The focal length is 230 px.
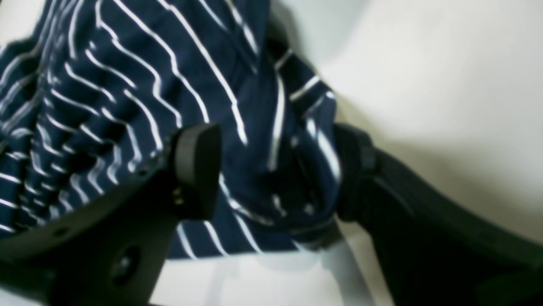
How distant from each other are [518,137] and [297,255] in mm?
150

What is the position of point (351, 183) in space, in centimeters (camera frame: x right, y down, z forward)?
(2.9, 1.1, 8.5)

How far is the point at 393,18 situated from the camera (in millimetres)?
160

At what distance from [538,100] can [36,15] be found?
54.7 cm

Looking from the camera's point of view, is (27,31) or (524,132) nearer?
(524,132)

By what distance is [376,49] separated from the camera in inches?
6.36

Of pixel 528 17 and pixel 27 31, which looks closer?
pixel 528 17

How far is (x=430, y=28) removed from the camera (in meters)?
0.151

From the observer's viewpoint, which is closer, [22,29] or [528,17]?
[528,17]

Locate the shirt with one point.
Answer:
[272, 170]

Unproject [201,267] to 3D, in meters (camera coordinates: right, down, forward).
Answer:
(-0.057, 0.093, 0.188)

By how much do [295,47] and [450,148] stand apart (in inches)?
5.02

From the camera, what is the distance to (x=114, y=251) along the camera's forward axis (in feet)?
0.199

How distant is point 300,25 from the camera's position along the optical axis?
183 mm

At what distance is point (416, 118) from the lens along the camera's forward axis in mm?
149

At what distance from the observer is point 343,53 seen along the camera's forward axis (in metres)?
0.169

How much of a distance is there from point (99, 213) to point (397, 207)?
3.15 inches

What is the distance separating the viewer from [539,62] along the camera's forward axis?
13.0cm
